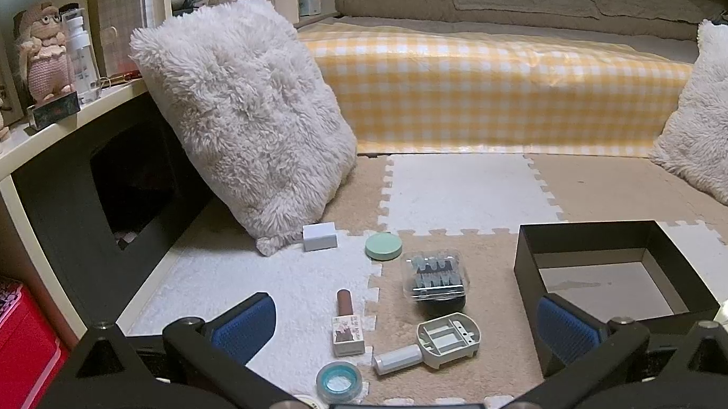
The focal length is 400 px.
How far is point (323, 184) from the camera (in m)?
0.598
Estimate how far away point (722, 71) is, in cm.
58.5
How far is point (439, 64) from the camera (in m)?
0.714
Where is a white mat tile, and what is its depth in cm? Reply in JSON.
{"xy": [452, 193], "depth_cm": 67.7}
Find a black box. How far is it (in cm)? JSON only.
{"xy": [612, 268], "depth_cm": 47.6}
